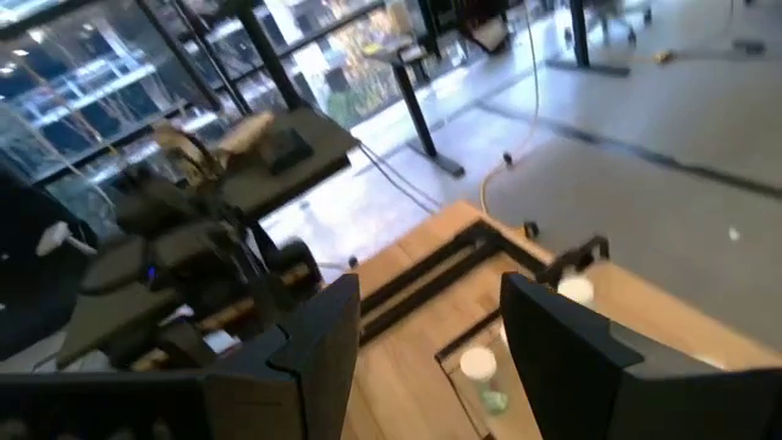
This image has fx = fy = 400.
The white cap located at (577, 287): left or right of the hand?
right
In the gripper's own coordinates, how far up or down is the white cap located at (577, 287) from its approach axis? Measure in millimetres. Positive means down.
107
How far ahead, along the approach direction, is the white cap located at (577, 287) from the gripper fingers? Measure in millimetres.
183
